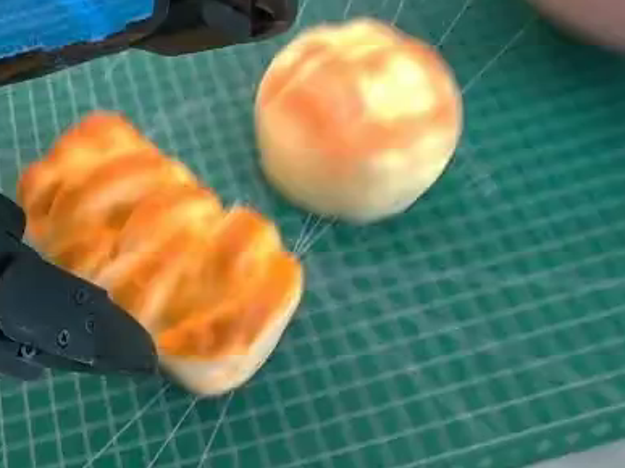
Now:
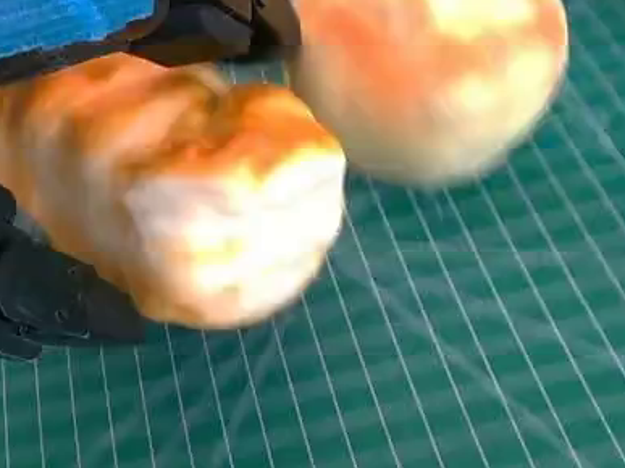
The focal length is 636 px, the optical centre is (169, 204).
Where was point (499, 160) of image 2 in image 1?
[417, 202]
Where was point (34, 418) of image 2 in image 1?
[77, 407]
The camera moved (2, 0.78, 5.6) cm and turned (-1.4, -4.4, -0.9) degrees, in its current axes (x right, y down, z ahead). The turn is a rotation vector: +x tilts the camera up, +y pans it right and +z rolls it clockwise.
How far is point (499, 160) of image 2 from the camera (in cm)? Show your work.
Match in image 1: (417, 202)
Lens distortion: small
Corrected for the turn = (417, 202) rotated by (1.4, 4.4, 0.9) degrees = (475, 191)
Shift in y = 191 − 160 = 31 px
Pixels from centre = 191 − 204 = -13 px
Depth = (focal length × move down − pixels from centre × move ahead) ÷ shift = (636 × 0.78 − (-13) × 5.6) ÷ 31 = (496.08 − (-72.8)) ÷ 31 = 568.88 ÷ 31 = 18.4 cm
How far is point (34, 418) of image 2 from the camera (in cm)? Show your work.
Match in image 1: (77, 407)
Lens distortion: small
Corrected for the turn = (77, 407) rotated by (1.4, 4.4, 0.9) degrees = (124, 387)
Shift in x = 124 − 34 = 90 px
Pixels from centre = 124 − 169 = -45 px
Depth = (focal length × move right − pixels from centre × move ahead) ÷ shift = (636 × 2 − (-45) × 5.6) ÷ 90 = (1272 − (-252)) ÷ 90 = 1524 ÷ 90 = 16.9 cm
